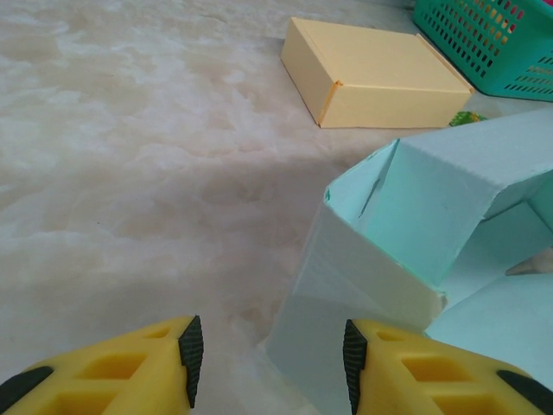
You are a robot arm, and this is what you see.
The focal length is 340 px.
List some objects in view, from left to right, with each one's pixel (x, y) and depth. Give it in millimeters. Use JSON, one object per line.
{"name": "yellow cardboard box", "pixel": [346, 76], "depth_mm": 264}
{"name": "light blue cardboard box", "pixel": [423, 233], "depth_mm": 117}
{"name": "green plastic basket", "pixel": [505, 47], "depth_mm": 373}

